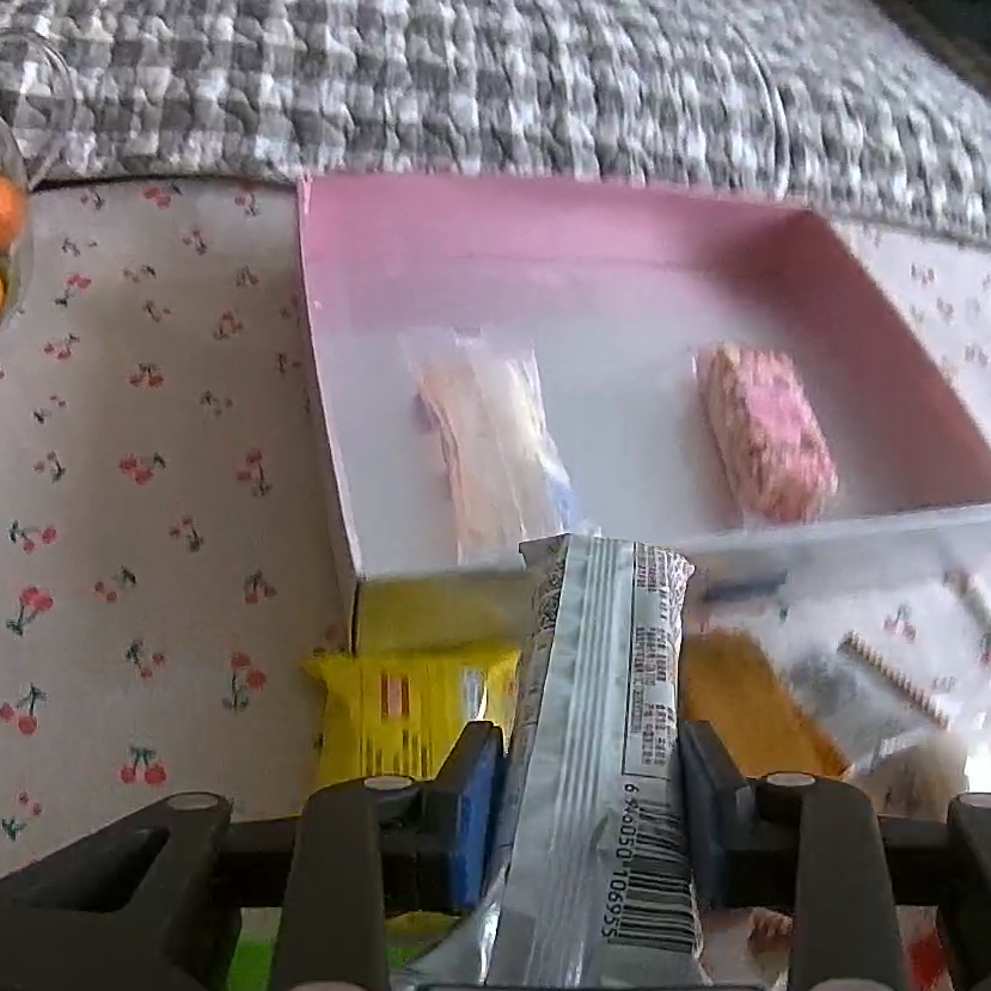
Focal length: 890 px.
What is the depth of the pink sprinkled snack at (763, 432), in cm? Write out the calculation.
True span ≈ 4.1 cm
Edges: (715, 447), (817, 417)
Span in pixels = √((817 − 715)² + (447 − 417)²) = 106 px
Depth = focal length × true span / span in pixels = 890 × 4.1 / 106 = 34.4 cm
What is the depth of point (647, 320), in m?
0.382
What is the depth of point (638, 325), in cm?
37.9
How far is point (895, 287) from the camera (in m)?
0.467
